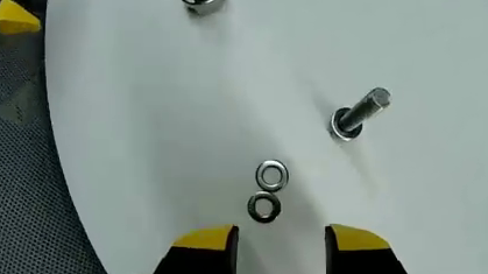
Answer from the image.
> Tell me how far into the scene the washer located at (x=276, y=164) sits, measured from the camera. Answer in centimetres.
14.5 centimetres, roughly.
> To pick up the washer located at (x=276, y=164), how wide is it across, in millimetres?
Somewhere near 19 millimetres.
